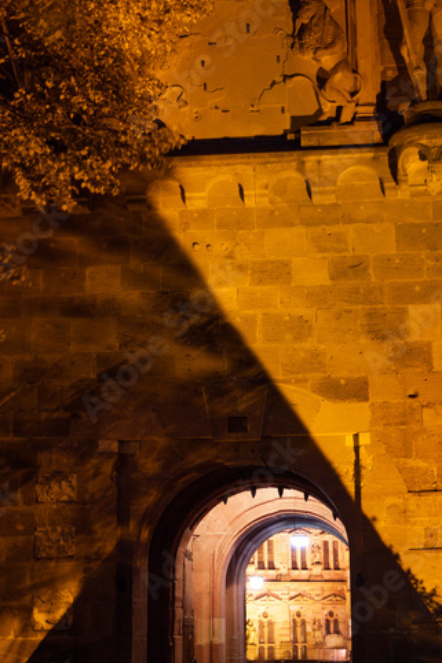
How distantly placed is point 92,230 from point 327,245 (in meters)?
2.53

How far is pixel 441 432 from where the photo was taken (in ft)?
34.1

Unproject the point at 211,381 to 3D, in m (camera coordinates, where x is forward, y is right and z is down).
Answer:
(10.86, -0.10, 0.52)

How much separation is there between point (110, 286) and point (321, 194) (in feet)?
7.97

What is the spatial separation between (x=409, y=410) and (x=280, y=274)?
77.5 inches

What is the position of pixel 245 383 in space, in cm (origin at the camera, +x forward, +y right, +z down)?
(1079, 26, 53)

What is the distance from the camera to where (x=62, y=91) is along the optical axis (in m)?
8.80

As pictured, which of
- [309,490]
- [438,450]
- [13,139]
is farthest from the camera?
[309,490]

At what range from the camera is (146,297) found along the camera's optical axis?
11163mm

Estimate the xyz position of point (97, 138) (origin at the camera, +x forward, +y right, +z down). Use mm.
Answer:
(9051, -1049, -1644)

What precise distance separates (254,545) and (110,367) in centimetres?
1272

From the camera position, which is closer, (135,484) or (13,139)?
(13,139)

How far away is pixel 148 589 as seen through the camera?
1146 cm

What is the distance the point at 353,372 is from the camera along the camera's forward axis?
35.0 ft

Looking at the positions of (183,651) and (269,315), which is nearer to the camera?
(269,315)

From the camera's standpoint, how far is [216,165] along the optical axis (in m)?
11.1

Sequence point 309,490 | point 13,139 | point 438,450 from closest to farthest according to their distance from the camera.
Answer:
point 13,139 < point 438,450 < point 309,490

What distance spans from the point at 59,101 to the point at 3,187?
2723 mm

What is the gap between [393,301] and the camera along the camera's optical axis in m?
10.8

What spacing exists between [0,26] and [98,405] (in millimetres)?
4031

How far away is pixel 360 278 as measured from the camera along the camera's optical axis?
10.9 metres

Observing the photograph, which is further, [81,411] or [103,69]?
[81,411]

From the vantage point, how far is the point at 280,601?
33.2 meters
